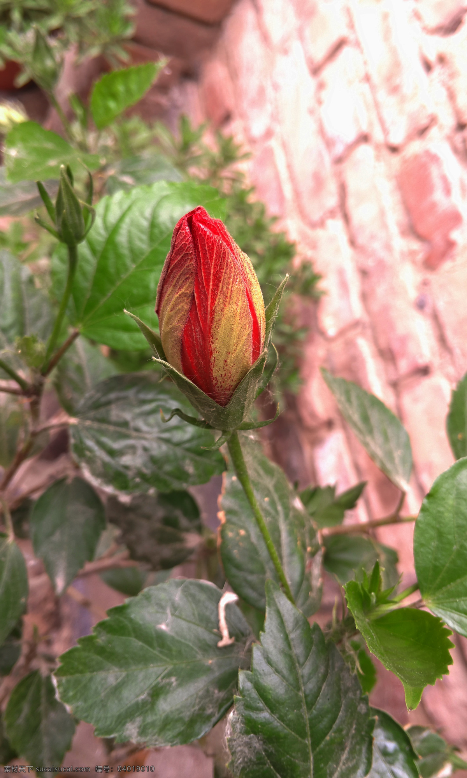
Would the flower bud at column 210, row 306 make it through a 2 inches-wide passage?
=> yes
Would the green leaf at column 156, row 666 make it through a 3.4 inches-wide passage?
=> yes
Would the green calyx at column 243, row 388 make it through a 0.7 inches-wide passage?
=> no
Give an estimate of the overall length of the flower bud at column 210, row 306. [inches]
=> I'd guess 1.7 inches.
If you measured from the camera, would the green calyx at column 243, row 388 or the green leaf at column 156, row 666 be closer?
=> Closer: the green calyx
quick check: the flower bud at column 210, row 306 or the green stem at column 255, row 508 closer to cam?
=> The flower bud is in front.
